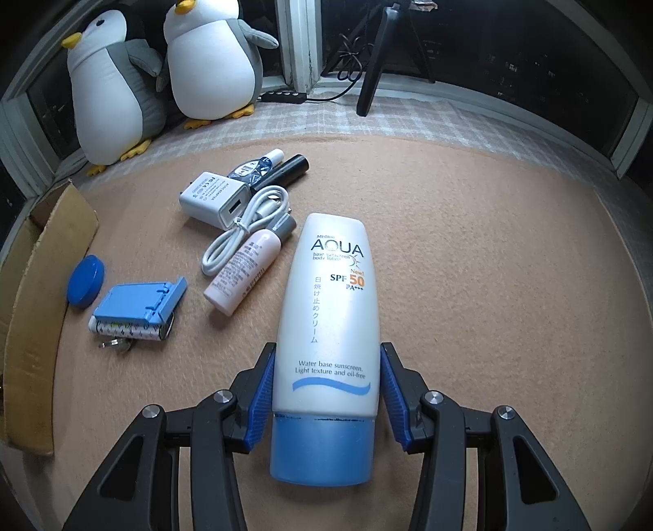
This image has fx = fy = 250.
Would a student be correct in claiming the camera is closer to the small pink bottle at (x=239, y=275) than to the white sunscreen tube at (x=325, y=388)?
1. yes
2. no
2. no
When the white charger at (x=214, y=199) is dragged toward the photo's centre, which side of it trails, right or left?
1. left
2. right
1. left
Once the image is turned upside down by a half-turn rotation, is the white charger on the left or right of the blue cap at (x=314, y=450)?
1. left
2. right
2. right
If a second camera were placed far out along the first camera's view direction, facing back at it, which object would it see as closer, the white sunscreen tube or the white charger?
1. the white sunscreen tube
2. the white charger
2. the white charger
